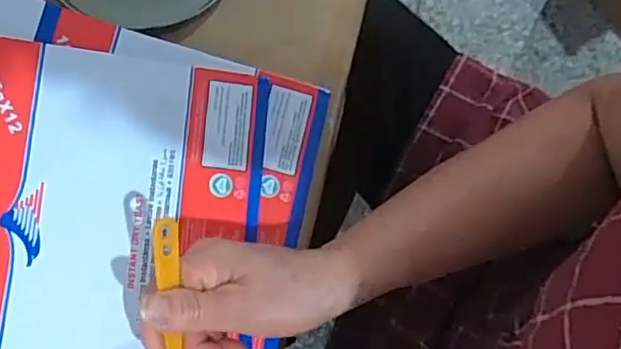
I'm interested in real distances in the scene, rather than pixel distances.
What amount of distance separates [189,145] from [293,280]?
4.72 inches

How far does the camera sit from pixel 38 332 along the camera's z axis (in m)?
0.327

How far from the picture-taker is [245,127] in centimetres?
40.5

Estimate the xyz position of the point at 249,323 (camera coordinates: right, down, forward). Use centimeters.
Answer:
(-3.3, 7.7, 31.6)

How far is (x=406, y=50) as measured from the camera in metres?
0.579

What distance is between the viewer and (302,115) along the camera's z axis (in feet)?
1.397

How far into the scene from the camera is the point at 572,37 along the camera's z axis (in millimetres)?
1451

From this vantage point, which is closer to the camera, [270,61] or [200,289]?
[200,289]

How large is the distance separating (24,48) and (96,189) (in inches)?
4.09

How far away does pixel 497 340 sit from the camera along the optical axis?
412 mm

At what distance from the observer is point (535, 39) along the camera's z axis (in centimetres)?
144.1

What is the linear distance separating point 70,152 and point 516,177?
0.267 metres

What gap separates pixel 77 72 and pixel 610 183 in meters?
0.323

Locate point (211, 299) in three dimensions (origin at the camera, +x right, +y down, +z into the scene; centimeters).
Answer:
(-5.3, 6.5, 31.1)

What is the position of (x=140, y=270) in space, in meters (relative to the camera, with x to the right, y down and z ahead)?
(-0.107, 0.060, 0.365)

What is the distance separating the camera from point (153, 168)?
0.379 m

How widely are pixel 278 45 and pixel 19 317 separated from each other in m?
0.286

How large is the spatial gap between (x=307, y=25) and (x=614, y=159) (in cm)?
23.1

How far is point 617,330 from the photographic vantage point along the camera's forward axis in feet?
0.778
